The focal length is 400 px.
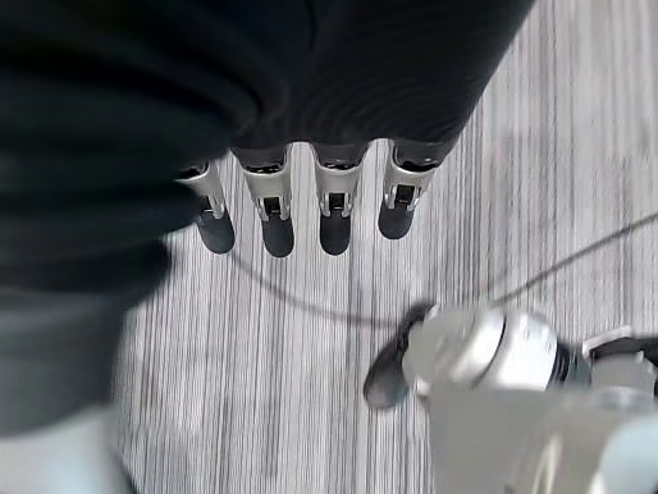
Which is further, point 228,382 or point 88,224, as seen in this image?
point 228,382

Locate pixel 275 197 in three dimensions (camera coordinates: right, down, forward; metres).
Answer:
(-0.022, -0.020, 0.168)

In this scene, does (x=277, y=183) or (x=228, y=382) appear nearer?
(x=277, y=183)

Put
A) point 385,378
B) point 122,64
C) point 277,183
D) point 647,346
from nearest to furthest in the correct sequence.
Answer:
point 122,64 < point 277,183 < point 647,346 < point 385,378

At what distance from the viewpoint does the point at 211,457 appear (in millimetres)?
584

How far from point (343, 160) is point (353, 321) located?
0.492 meters

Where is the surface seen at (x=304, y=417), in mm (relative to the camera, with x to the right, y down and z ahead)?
(-37, 255, 583)

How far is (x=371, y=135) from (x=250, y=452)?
0.609 meters

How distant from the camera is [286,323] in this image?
594 mm

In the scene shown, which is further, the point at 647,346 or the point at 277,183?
the point at 647,346

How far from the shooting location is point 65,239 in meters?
0.062

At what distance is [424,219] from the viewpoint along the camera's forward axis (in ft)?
2.001

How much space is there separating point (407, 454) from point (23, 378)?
0.580m

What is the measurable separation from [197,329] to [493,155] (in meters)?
0.514

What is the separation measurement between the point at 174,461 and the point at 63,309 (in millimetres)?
620

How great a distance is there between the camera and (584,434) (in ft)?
0.518

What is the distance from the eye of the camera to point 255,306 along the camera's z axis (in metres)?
0.599

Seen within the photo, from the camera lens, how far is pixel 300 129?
0.076 m

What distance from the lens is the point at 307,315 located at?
592mm

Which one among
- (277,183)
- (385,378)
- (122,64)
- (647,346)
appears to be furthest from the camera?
(385,378)

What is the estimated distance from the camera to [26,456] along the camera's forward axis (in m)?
0.138

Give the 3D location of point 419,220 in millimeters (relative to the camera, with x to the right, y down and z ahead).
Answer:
(135, -38, 610)

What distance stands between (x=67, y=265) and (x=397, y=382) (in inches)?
22.03
